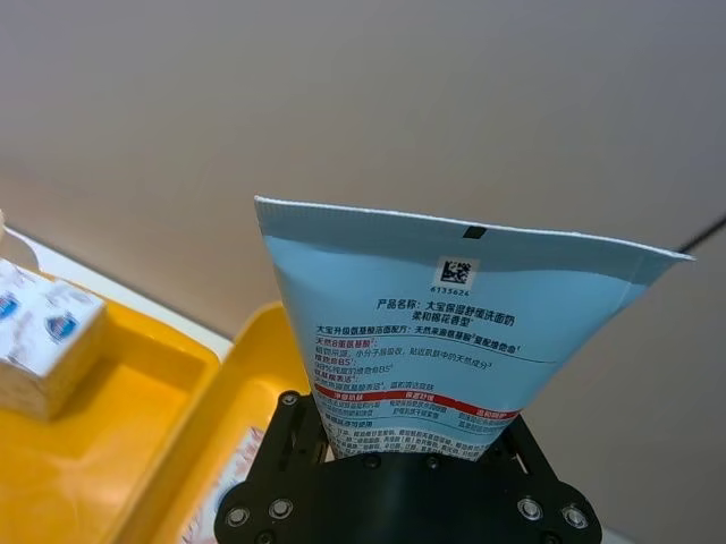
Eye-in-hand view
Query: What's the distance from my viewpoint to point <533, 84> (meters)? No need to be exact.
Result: 0.19 meters.
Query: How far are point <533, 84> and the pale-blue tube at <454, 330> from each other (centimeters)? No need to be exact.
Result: 14 centimeters.
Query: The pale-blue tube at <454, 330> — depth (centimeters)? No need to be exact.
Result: 9 centimeters.
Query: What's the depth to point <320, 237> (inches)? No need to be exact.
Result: 3 inches.
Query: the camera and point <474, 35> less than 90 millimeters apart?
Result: No.
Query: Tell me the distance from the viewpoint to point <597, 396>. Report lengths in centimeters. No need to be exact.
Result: 31 centimeters.
